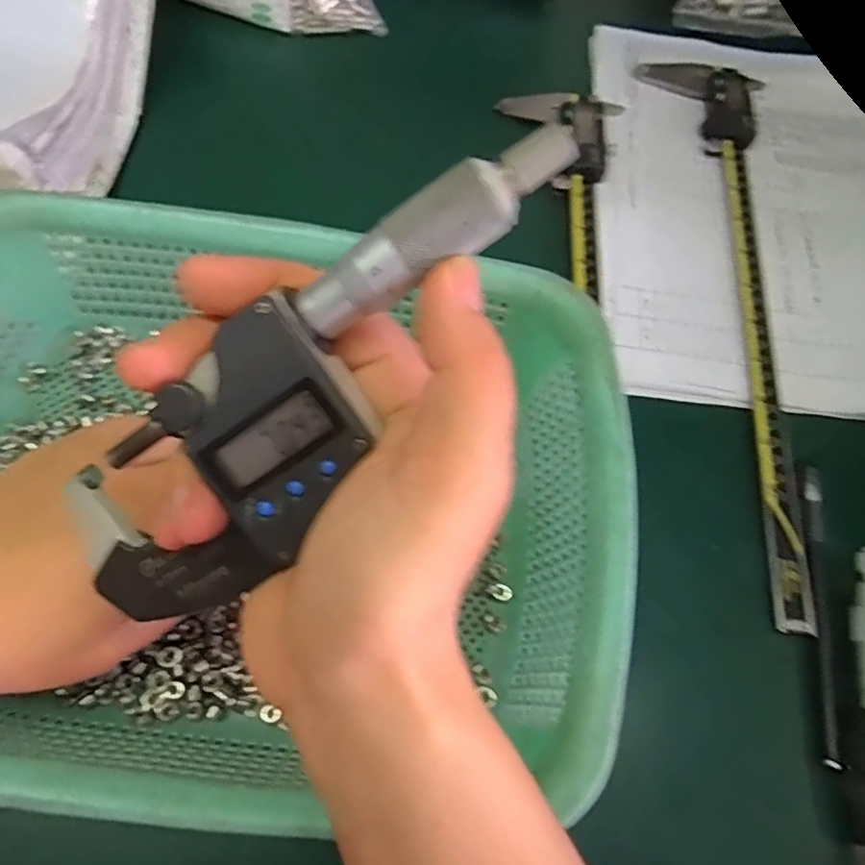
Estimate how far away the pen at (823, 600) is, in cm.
29.9
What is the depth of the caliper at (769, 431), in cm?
36.4
